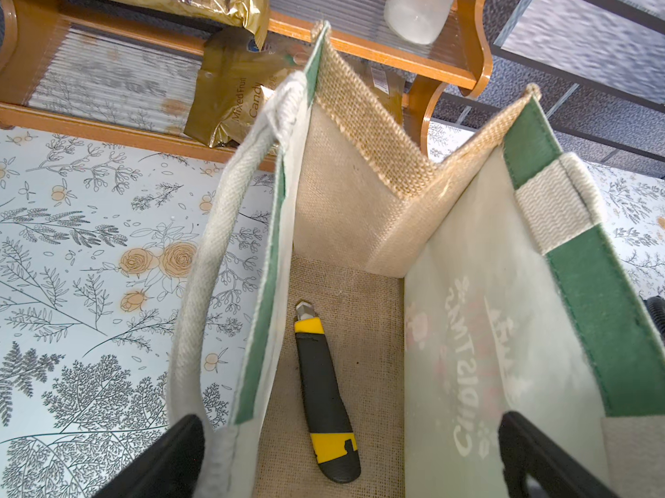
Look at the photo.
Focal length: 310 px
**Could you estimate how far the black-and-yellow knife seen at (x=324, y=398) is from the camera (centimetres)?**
28.2 cm

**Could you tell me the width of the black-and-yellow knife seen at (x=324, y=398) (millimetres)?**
33 mm

